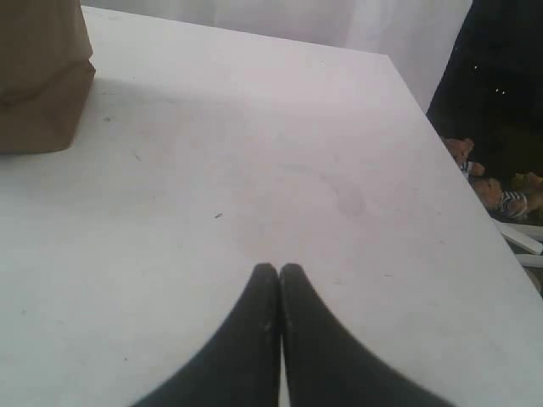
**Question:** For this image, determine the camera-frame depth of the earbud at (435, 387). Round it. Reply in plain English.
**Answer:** I can't answer that: there isn't an earbud in the photo.

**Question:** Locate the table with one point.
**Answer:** (254, 170)

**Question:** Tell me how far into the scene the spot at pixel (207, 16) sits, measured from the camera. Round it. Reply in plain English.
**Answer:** About 0.69 meters.

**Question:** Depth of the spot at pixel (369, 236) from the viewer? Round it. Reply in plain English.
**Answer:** That's 0.36 meters.

